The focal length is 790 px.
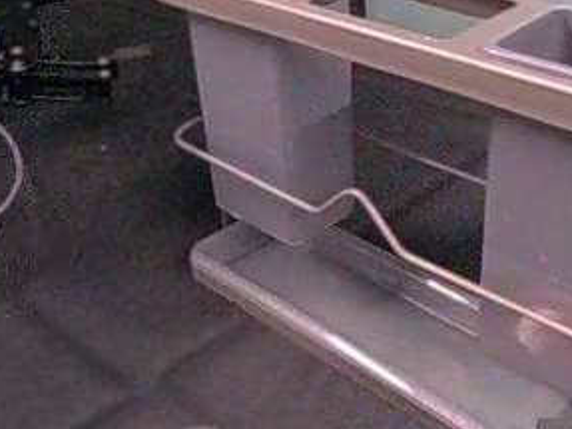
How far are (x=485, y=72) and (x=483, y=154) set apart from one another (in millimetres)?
284

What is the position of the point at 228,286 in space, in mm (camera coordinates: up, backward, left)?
(-34, -382, 27)

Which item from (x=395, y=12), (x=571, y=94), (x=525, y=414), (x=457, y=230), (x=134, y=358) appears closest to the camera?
(x=571, y=94)

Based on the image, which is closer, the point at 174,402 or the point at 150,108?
the point at 174,402

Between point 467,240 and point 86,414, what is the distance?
21.3cm

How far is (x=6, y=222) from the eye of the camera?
46.4 cm

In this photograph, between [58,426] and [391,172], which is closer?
[58,426]

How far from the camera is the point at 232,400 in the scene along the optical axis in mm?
346

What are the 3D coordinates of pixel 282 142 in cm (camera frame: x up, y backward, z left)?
(3.0, -32.8, 0.1)

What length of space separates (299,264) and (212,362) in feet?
0.224

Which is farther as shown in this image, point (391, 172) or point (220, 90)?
point (391, 172)

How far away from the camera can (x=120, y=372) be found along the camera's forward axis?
365mm

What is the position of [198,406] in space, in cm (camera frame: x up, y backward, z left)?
(-8.2, -34.6, 3.7)

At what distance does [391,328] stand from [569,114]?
174 millimetres

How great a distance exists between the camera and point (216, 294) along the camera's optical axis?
39.7 cm

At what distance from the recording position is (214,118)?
1.158ft

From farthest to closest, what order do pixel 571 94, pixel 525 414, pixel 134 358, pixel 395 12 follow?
pixel 395 12 → pixel 134 358 → pixel 525 414 → pixel 571 94

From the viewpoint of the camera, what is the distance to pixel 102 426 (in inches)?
13.53

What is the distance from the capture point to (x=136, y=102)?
0.579m

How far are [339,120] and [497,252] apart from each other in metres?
0.104

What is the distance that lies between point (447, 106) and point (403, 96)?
0.037 meters

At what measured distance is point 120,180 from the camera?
49.2 cm

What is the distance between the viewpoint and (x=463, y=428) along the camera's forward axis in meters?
0.303
